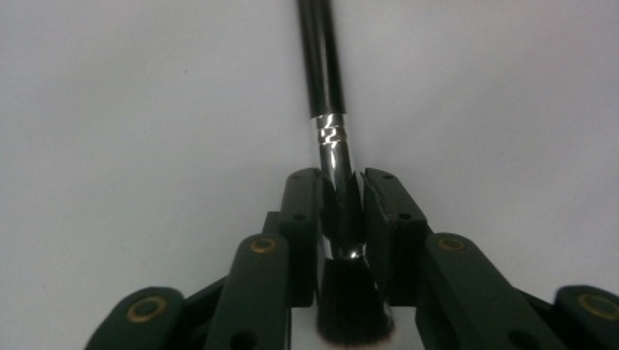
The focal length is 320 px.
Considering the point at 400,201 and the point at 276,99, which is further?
the point at 276,99

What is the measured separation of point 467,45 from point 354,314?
3.99 inches

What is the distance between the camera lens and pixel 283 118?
111 millimetres

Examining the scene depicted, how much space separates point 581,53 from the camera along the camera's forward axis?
119 millimetres

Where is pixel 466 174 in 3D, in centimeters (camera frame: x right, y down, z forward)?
(5.8, 0.0, 11.6)

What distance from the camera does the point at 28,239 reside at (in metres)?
0.10

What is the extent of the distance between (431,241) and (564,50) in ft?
0.34

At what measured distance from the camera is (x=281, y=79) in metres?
0.11

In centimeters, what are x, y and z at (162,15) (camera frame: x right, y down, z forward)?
(-5.0, -5.5, 10.7)

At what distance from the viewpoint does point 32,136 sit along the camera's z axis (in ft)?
0.34

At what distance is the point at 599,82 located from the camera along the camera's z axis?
4.70 inches

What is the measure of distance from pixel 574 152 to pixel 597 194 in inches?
0.74

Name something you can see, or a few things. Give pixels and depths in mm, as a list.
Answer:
- black makeup brush (326, 80): 91 mm

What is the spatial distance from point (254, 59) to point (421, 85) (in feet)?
0.20

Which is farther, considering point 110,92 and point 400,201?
point 110,92

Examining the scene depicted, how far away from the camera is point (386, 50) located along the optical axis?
0.371 ft

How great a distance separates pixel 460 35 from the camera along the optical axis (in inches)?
4.53
